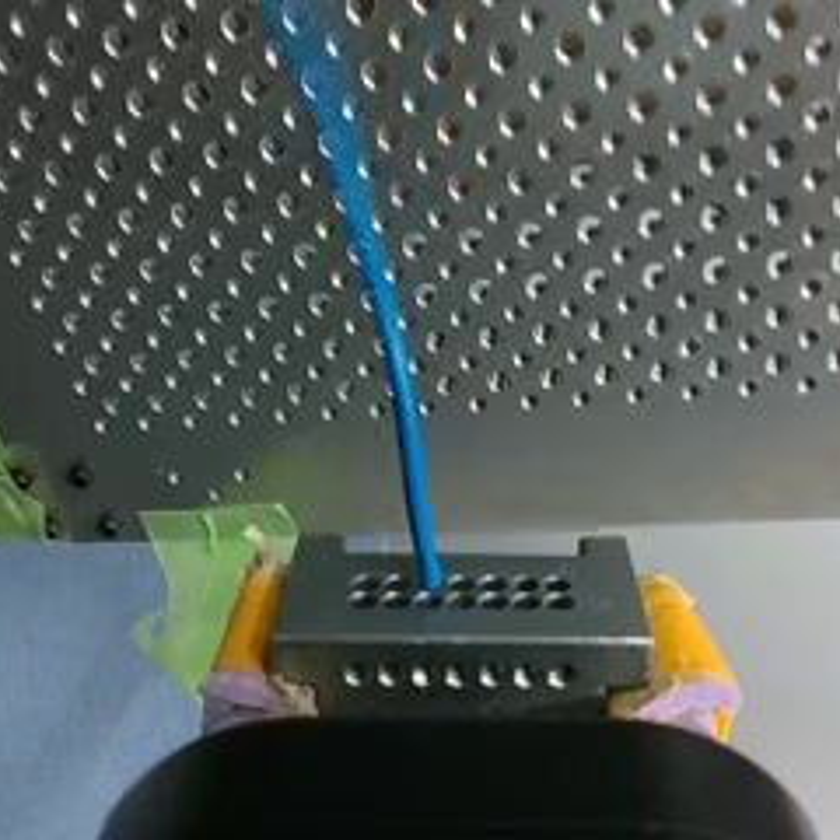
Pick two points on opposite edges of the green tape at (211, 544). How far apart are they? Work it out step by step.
Real size ≈ 7.8 cm
Edge pixels: (140, 650), (236, 508)
Size in the image = √((236 - 140)² + (650 - 508)²) = 171 px
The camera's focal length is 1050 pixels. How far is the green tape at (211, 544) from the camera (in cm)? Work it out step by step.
Distance = focal length · real size / size in the image = 1050 · 7.8 / 171 = 47.9 cm
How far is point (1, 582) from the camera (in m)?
0.622
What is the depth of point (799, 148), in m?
0.322
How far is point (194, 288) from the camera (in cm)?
38.8
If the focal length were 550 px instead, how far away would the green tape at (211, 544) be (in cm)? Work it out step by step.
Distance = focal length · real size / size in the image = 550 · 7.8 / 171 = 25.1 cm
